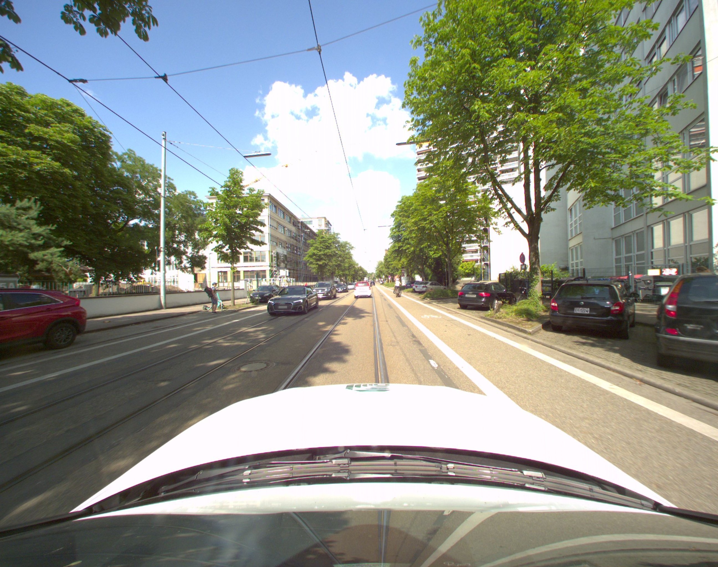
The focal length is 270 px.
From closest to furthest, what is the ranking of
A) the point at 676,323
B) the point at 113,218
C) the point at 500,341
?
the point at 676,323 < the point at 500,341 < the point at 113,218

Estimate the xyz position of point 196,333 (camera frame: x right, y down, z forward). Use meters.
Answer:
(-5.52, 1.66, 8.84)

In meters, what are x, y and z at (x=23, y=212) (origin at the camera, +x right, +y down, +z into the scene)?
(-17.53, -3.51, 13.83)

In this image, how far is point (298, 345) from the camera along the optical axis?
6.49 meters

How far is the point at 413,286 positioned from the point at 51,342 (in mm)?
30487

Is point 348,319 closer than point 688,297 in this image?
No

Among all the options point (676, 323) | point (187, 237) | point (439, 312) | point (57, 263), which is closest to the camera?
point (676, 323)

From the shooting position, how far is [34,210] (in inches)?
603

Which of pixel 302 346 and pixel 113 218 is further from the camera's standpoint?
pixel 113 218

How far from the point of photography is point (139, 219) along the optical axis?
24142 millimetres

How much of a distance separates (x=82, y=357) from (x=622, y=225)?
28.0 metres

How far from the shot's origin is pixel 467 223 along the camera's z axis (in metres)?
21.8

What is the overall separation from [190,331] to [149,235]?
18868mm

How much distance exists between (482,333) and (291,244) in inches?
2668

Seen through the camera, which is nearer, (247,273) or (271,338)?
(271,338)

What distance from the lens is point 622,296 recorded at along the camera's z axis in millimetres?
6977

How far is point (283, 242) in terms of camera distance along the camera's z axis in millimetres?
69058

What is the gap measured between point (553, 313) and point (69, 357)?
1223 cm

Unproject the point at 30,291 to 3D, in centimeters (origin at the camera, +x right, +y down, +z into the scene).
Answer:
(-847, 25, 682)

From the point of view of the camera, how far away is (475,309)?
13660 millimetres

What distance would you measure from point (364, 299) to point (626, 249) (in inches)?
739

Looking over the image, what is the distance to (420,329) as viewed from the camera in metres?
8.39

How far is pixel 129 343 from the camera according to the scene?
772 cm
